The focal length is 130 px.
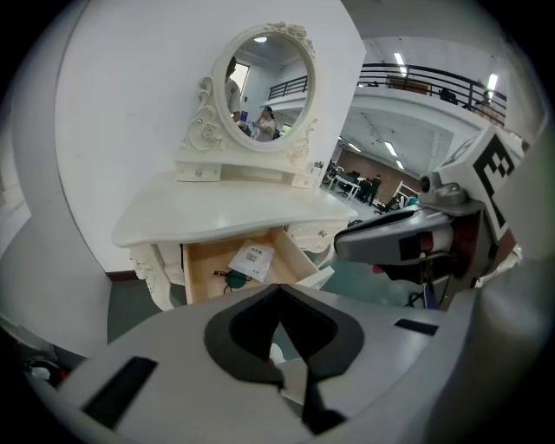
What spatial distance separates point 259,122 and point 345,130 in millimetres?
3470

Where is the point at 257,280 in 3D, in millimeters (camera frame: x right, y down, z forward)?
(-57, 162, 335)

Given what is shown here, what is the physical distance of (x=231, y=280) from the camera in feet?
1.02

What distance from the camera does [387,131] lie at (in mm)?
2724

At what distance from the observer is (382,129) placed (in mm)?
2765

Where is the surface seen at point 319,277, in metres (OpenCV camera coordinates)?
(0.095, 0.131, 0.280)

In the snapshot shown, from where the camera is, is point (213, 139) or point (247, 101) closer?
point (213, 139)

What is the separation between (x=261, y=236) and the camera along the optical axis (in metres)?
0.50

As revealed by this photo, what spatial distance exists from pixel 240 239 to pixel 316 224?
11.70 inches

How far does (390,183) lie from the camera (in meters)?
4.34

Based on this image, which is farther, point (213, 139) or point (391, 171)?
point (391, 171)

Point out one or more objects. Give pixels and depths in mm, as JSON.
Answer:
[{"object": "drawer", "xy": [204, 265], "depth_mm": 323}]

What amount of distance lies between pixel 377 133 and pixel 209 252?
5.26 m

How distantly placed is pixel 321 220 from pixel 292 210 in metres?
0.13

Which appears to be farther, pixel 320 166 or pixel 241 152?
pixel 320 166

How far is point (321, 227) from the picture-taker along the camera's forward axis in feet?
1.79

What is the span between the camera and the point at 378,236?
0.09 m

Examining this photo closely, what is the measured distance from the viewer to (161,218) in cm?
23.9
